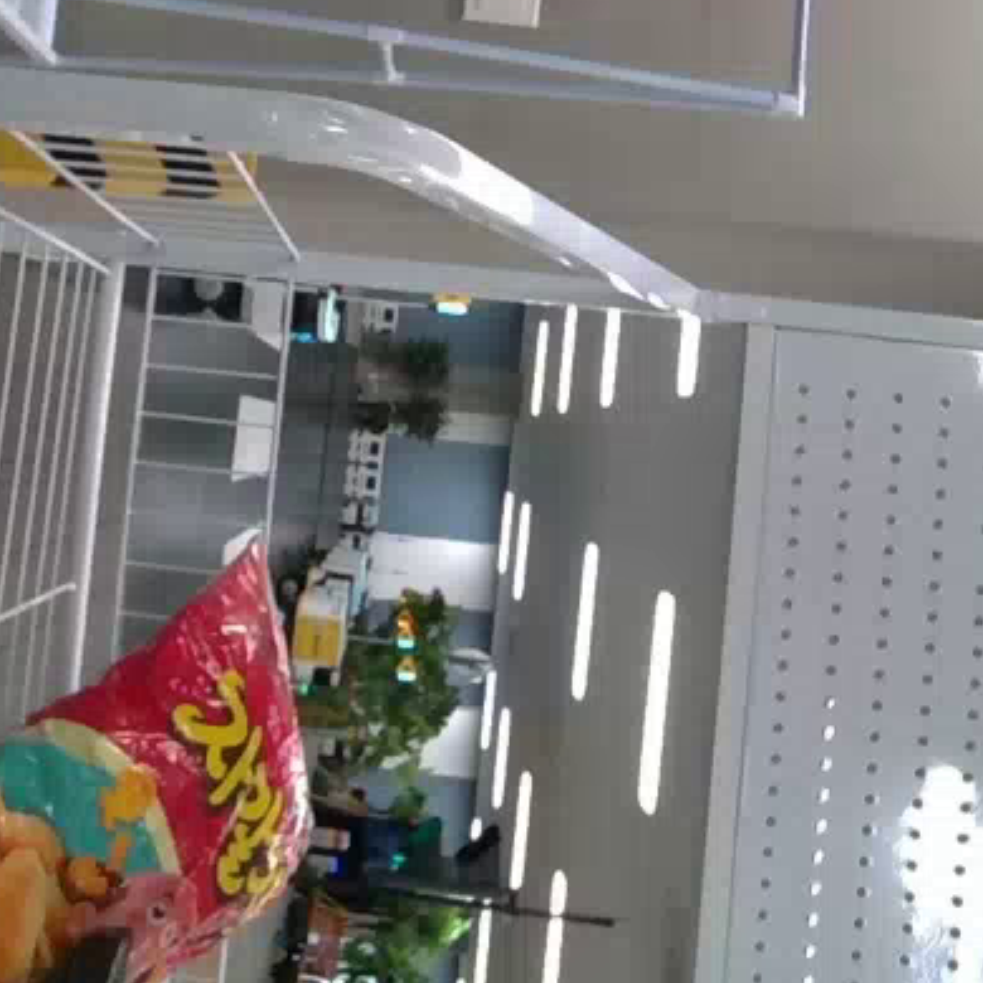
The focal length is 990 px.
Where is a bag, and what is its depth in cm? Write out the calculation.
Position in the image: (192, 752)
Edge pixels: (36, 713), (216, 944)
Apparent size = √((216 − 36)² + (944 − 713)²) = 293 px
Actual size ≈ 12.8 cm
Distance from the camera = focal length × actual size / apparent size = 990 × 12.8 / 293 = 43.2 cm
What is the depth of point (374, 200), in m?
1.59
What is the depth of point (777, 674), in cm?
51.3
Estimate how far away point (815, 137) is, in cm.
153.0
